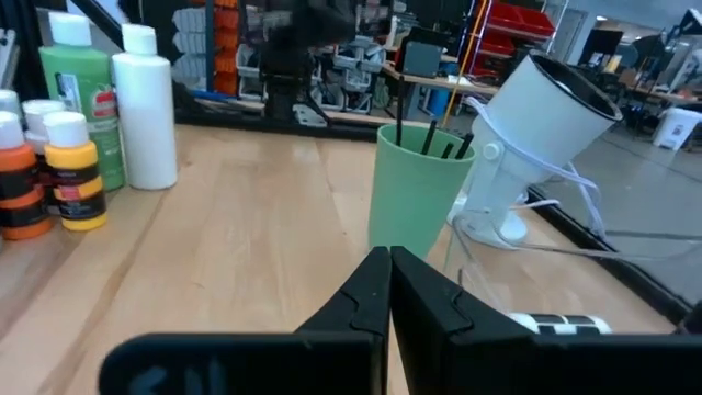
**Question:** How far is the white bottle at column 143, row 69 to the thin dark-handled brush at column 466, row 143, in inches? Return JSON.
**Answer:** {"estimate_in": 12.0}

**Question:** How long is the white bottle at column 143, row 69 in actual size, in inches? Return JSON.
**Answer:** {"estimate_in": 6.4}

**Question:** Find the depth of the white bottle at column 143, row 69. In inches, please. Return JSON.
**Answer:** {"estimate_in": 13.1}

